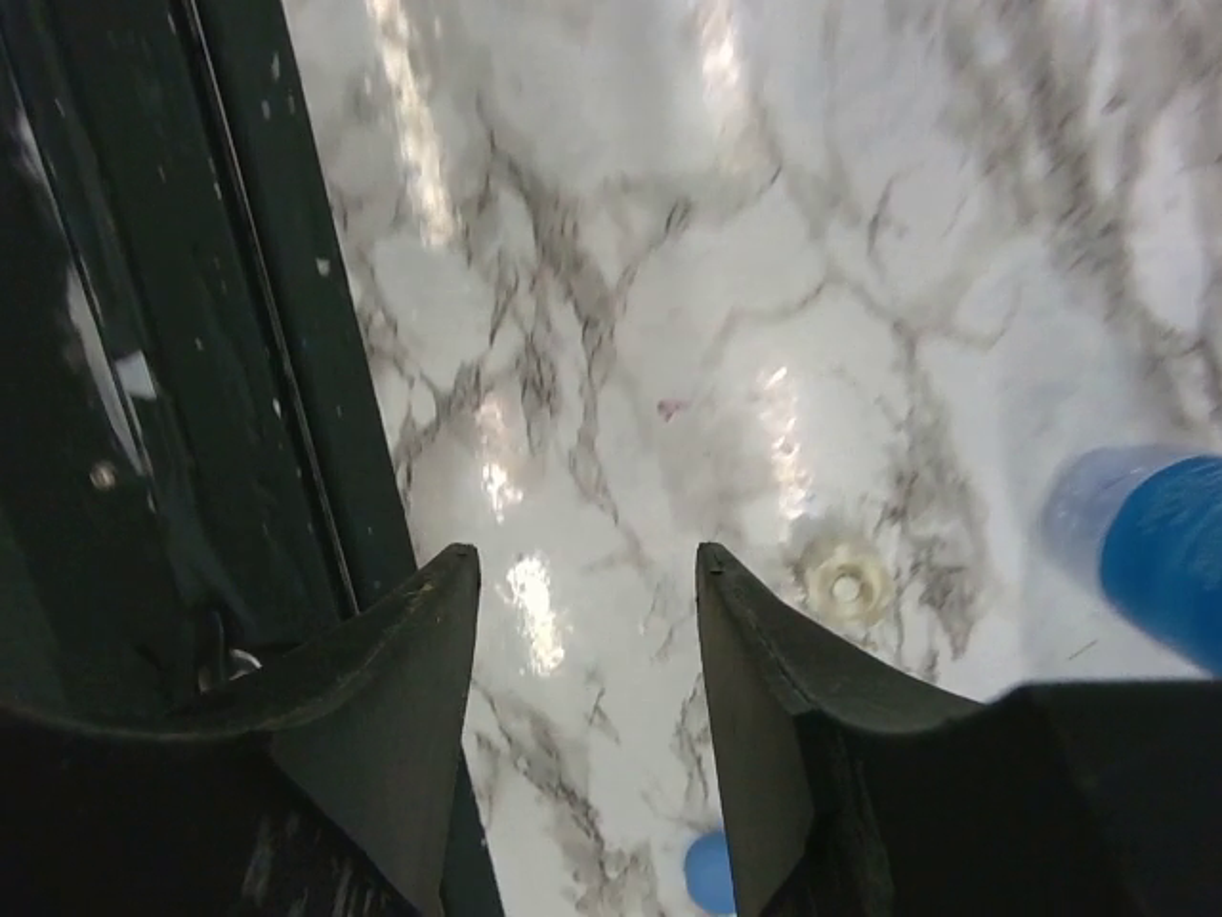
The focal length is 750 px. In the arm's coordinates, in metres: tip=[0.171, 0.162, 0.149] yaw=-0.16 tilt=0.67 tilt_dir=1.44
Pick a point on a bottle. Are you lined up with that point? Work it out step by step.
Bottle: at (1131, 520)
Going straight down, the gripper lands at: (609, 440)
Gap right in the image ≈ 0.163 m
Gap up in the image ≈ -0.016 m
Image right, in the arm's axes = (cos(yaw), sin(yaw)) = (cos(-0.16), sin(-0.16)) = (0.987, -0.159)
Image up, in the arm's axes = (-sin(yaw), cos(yaw)) = (0.159, 0.987)
Move = gap right × image right + gap up × image up = 0.163 × (0.987, -0.159) + (-0.016) × (0.159, 0.987) = (0.158, -0.042) m
Target = tip + move = (0.171, 0.162) + (0.158, -0.042) = (0.329, 0.120) m
Length of the move = √(0.158² + (-0.042)²) = 0.163 m
Lined up (within 0.02 m)? 0.163 ≥ 0.02, so no
